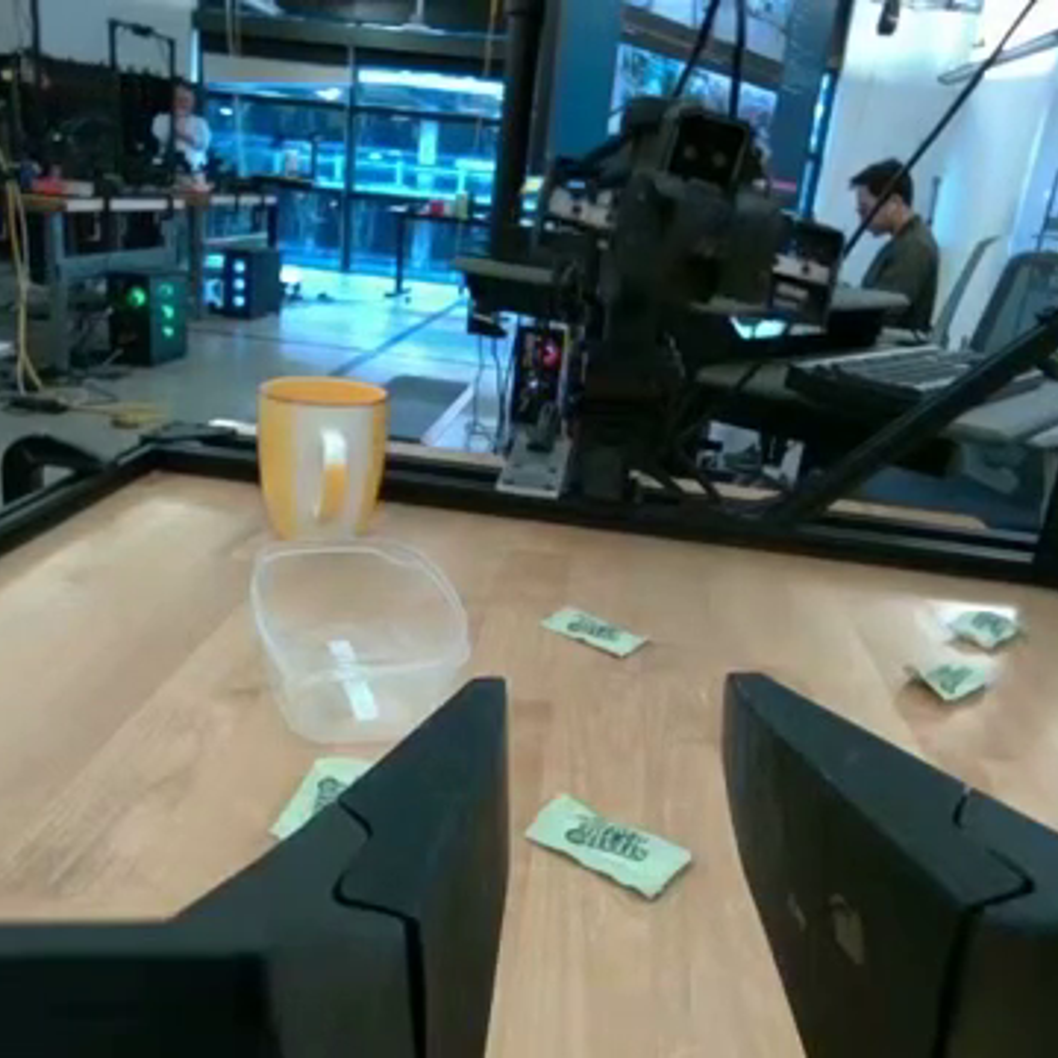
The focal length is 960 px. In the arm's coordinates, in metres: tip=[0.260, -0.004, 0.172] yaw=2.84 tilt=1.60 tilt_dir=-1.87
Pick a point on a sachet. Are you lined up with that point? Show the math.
Sachet: at (606, 844)
Going straight down, the gripper lands: below the picture
Gap right in the picture ≈ 0.041 m
Gap up in the picture ≈ 0.220 m
Picture right, in the arm's axes = (cos(yaw), sin(yaw)) = (cos(2.84), sin(2.84)) = (-0.955, 0.297)
Picture up, in the arm's axes = (-sin(yaw), cos(yaw)) = (-0.297, -0.955)
Move = gap right * picture right + gap up * picture up = 0.041 * (-0.955, 0.297) + 0.220 * (-0.297, -0.955) = (-0.104, -0.198) m
New position = tip + move = (0.260, -0.004) + (-0.104, -0.198) = (0.156, -0.202) m
Distance to move = sqrt((-0.104)^2 + (-0.198)^2) = 0.224 m
Lined up (within 0.02 m)? 0.224 >= 0.02, so no
